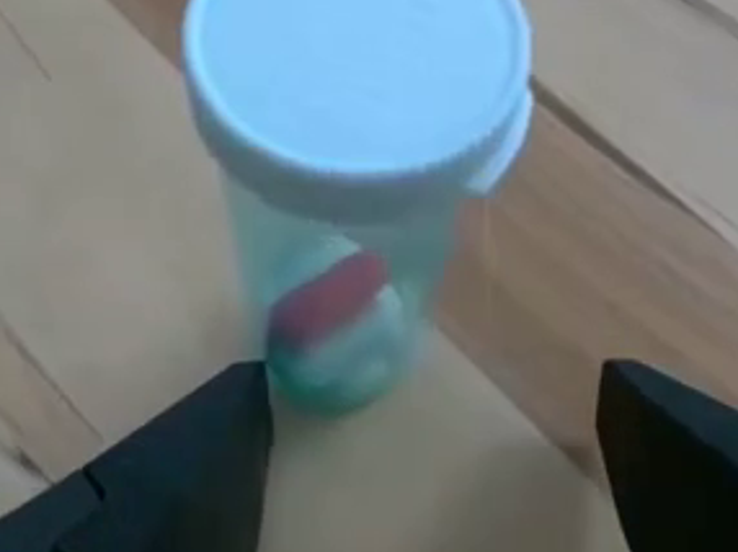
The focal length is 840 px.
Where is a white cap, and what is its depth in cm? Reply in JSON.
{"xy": [354, 16], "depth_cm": 6.5}
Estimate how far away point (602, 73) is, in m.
0.143
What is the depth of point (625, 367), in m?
0.103
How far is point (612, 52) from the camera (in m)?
0.145
